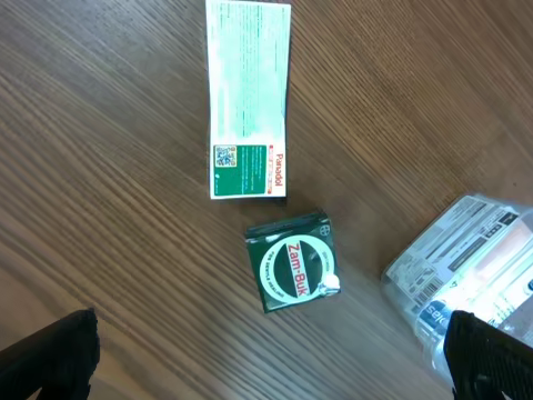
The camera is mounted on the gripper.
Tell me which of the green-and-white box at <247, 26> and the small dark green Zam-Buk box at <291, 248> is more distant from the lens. The small dark green Zam-Buk box.
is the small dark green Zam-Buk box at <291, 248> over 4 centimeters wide Yes.
